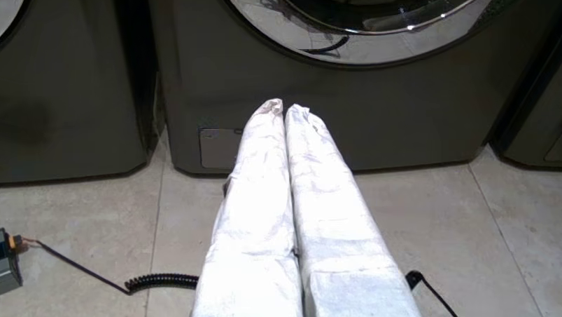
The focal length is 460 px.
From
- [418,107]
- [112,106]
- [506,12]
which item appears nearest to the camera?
[506,12]

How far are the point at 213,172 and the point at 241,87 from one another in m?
0.23

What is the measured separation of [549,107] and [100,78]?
81.7 centimetres

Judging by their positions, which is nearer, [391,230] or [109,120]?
[109,120]

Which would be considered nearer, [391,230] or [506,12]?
[506,12]

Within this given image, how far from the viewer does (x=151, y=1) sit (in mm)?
648

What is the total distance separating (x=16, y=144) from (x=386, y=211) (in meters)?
0.71

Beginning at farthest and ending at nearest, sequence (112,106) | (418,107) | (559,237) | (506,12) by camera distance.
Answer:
(559,237)
(418,107)
(112,106)
(506,12)

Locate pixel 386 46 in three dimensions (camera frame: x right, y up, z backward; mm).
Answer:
(163, 175, -732)

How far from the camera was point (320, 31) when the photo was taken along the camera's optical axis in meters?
0.69

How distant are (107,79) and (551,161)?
0.89 metres

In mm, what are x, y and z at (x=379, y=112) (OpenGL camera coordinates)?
(176, 84, -851)

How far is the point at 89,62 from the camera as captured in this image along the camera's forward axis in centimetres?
70.7

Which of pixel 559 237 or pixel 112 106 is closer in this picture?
pixel 112 106

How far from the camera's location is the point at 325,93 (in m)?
0.80

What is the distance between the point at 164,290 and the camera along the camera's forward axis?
778 mm

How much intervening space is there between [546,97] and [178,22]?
0.69 m

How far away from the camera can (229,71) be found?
739 mm

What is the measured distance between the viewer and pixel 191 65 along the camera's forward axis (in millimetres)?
726

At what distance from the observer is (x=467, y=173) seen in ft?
3.33

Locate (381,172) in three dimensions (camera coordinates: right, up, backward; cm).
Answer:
(21.0, -2.7, -99.7)

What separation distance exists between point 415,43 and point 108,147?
22.37 inches

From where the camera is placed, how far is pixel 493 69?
820 mm
